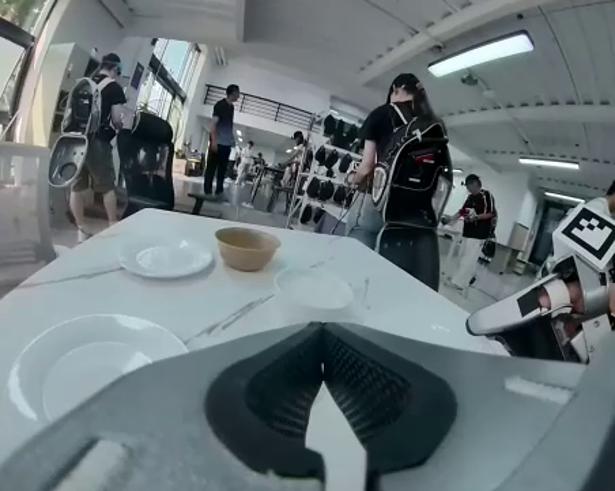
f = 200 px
how far away is pixel (282, 250) from the camera in this shot
[millimetres] Answer in a sentence.
=> It's roughly 479 mm from the lens.
Is the separation between pixel (170, 344) and the camera under 350 mm?
=> Yes.
How far off is pixel (392, 51) from whoever took this picture in millimetres? Answer in a sentence.
=> That's 1857 mm.
In terms of distance from the camera, does pixel (289, 56) exceed pixel (455, 325)?
=> Yes.
